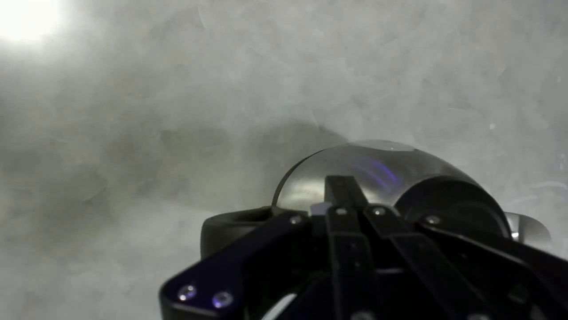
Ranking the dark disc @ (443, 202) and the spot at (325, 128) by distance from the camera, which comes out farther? the spot at (325, 128)
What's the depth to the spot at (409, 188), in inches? 7.3 inches
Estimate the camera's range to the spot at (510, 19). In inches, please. 17.1 inches
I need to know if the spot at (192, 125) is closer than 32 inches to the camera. yes
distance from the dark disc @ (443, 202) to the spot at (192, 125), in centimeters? 28.7 centimeters
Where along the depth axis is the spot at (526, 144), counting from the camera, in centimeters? 42.9 centimeters
